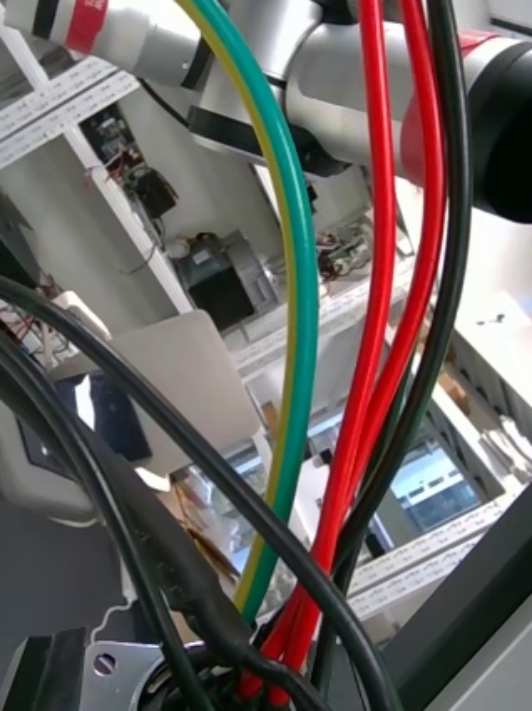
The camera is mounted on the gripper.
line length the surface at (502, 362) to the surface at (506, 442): 0.4 meters
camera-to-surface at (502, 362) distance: 3.3 meters
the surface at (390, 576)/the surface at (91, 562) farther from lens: the surface at (390, 576)
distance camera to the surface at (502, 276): 3.5 meters
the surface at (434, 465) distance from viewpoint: 3.8 meters
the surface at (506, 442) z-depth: 3.4 meters
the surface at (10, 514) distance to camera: 2.1 meters
